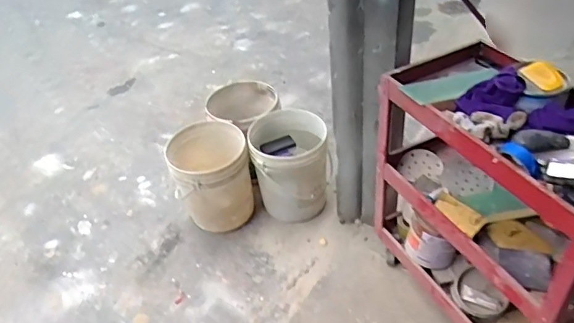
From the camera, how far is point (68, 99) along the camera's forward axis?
2439mm

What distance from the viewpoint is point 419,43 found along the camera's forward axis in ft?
8.228

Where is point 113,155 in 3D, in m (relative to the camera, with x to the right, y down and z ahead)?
(-0.824, -0.031, 2.257)

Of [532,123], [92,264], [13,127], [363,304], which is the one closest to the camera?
[532,123]

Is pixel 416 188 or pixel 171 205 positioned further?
pixel 171 205

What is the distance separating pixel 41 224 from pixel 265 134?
3.276 feet

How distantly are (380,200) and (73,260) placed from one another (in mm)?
1172

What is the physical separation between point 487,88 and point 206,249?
114.2cm

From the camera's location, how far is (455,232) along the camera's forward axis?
121.9 centimetres

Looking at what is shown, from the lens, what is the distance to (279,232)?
71.87 inches

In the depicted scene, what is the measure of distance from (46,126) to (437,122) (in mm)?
1998

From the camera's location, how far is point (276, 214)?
1866mm

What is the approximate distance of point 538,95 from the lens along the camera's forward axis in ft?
3.549

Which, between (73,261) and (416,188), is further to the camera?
(73,261)

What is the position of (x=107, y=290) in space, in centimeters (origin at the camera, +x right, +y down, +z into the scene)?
(-64.1, 46.1, 169.5)

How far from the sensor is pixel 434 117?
3.688 ft

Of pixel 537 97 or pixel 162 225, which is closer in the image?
pixel 537 97

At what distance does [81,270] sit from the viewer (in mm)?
1770

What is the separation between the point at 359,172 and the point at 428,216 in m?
0.406

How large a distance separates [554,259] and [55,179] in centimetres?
195.3

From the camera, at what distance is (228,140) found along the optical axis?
171.4 centimetres

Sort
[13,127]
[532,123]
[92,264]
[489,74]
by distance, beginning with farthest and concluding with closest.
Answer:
[13,127], [92,264], [489,74], [532,123]

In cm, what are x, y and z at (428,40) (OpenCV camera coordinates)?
(73.7, -62.8, 247.5)
